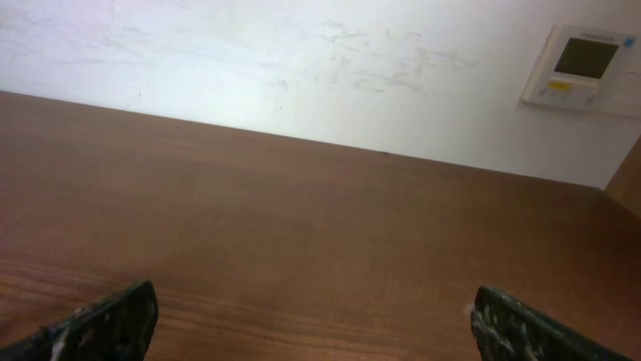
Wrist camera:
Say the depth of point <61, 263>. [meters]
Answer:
0.296 m.
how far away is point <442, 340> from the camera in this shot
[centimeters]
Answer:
28.7 cm.
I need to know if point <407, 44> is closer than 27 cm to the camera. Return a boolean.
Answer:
False
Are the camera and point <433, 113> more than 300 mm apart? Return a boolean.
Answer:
True
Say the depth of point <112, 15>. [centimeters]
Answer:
53.6 cm.
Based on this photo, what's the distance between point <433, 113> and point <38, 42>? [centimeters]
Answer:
70.8 cm.
